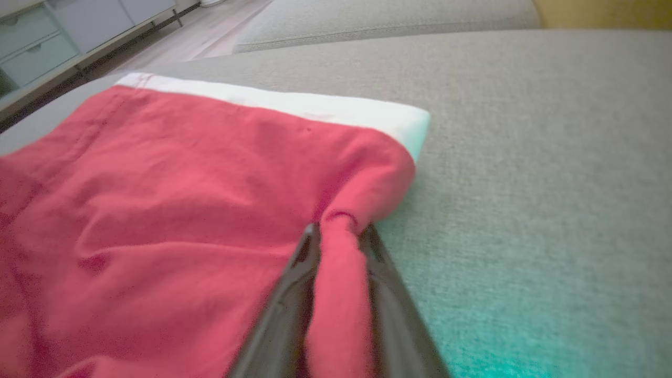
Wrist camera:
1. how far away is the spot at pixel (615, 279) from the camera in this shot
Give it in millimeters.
80 mm
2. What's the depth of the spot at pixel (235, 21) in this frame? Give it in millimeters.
2045 mm
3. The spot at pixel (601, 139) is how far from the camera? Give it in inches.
4.5 in
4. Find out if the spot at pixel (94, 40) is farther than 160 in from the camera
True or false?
false
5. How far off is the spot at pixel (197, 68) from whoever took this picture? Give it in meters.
0.297 m
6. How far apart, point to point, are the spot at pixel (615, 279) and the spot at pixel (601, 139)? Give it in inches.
2.9 in
